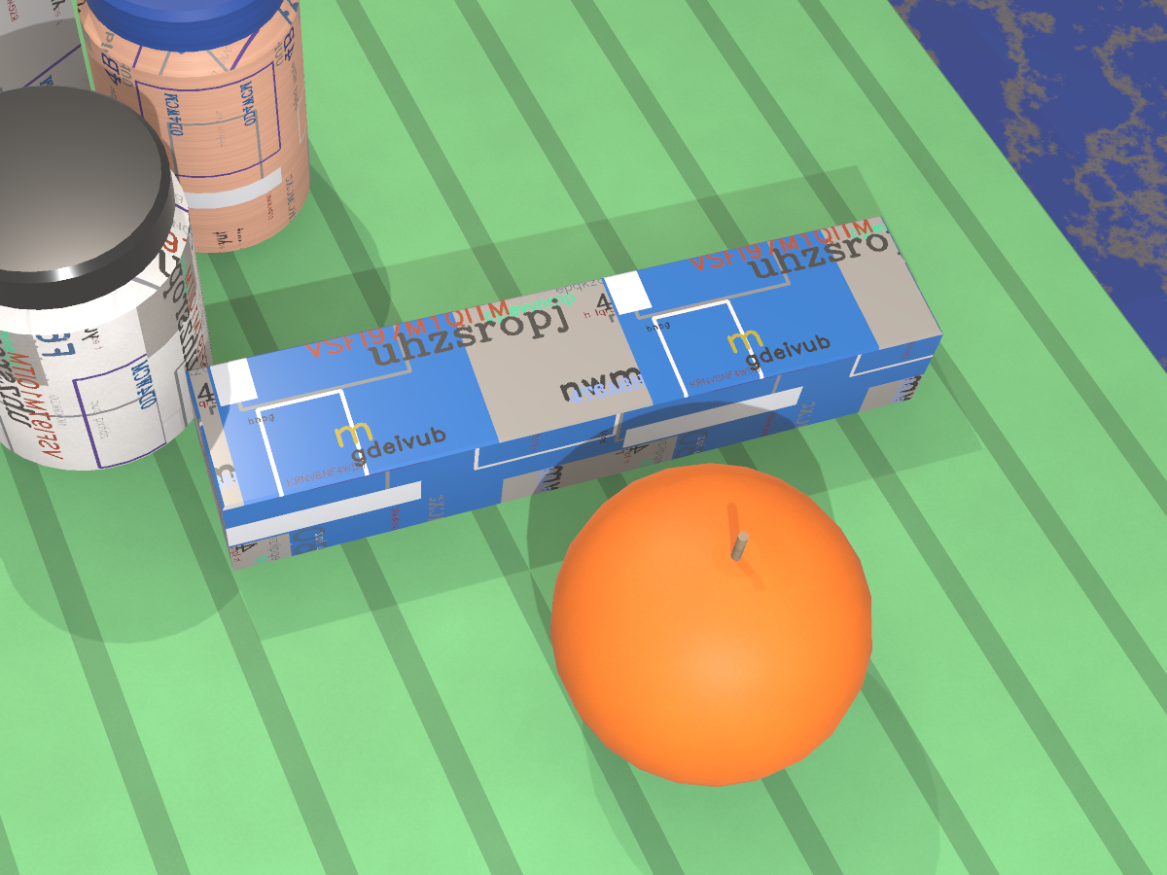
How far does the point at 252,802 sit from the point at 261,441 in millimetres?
95

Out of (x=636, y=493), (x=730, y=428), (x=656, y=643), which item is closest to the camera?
(x=656, y=643)

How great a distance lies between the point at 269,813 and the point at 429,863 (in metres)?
0.04

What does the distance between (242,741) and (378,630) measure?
0.05m

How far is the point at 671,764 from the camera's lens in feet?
1.37

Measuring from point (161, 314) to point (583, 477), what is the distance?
13.1 centimetres

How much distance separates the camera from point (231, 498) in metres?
0.45

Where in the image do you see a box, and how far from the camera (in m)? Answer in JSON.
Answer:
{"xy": [555, 388], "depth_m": 0.474}

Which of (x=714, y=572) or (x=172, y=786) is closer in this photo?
(x=714, y=572)

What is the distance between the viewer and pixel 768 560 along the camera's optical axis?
1.340ft

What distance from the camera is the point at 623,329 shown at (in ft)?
1.60

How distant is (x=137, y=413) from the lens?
1.531ft

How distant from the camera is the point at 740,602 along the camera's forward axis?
1.322 ft

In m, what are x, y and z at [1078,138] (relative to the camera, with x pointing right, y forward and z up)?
(0.467, 1.610, 0.282)

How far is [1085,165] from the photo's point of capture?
1.59 m

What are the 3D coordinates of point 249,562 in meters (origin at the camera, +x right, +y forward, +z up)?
(-0.093, 0.475, -0.035)

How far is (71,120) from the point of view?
434 millimetres

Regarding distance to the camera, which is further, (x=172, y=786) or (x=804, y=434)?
(x=804, y=434)
